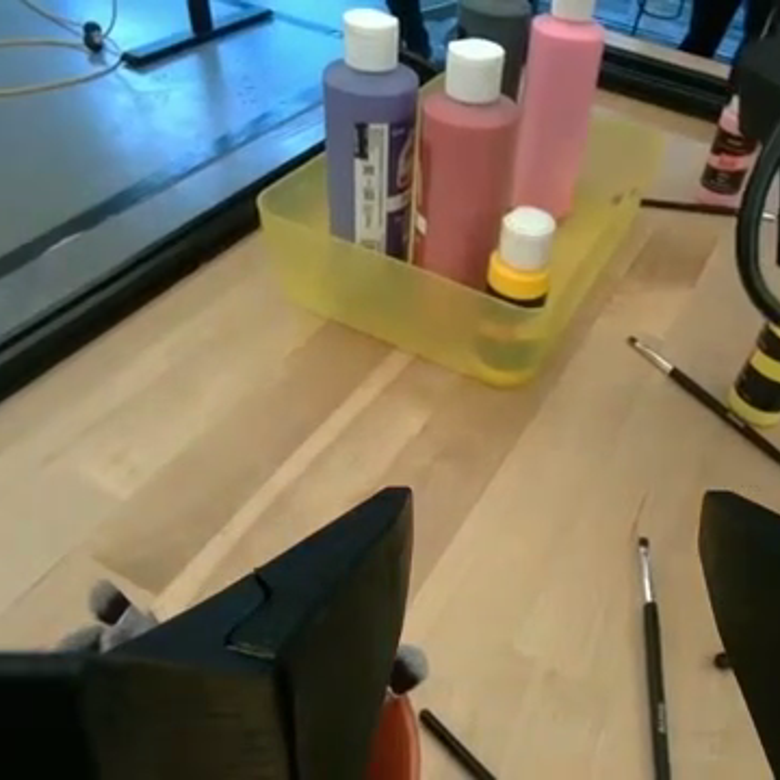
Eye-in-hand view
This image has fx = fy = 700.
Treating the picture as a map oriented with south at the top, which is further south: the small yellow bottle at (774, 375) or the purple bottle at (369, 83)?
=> the purple bottle
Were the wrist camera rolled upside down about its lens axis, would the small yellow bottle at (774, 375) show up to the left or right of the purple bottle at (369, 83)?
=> left
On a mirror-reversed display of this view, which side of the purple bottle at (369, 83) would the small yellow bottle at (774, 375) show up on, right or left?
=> left
